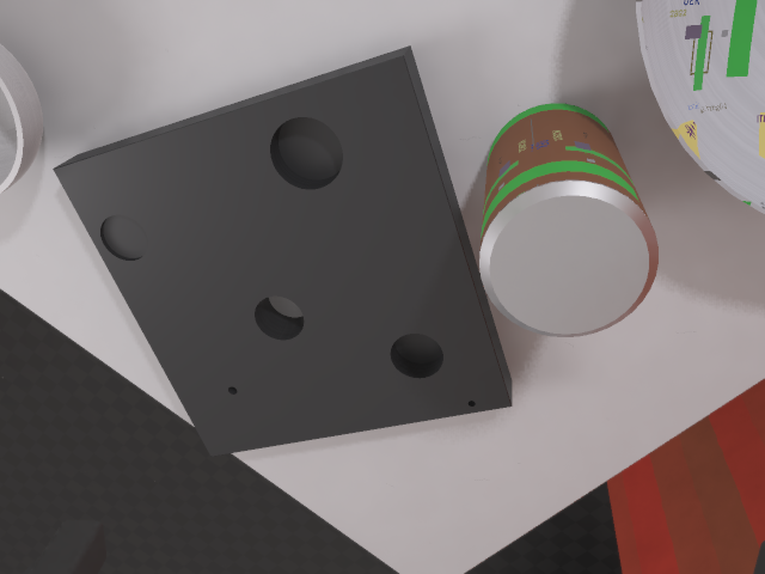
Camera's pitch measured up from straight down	30°
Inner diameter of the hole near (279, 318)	1 in
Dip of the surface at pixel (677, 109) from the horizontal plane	64°
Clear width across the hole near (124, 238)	1 in
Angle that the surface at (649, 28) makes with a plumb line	24°
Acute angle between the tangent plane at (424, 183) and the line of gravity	90°
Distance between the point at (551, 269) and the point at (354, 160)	5 in
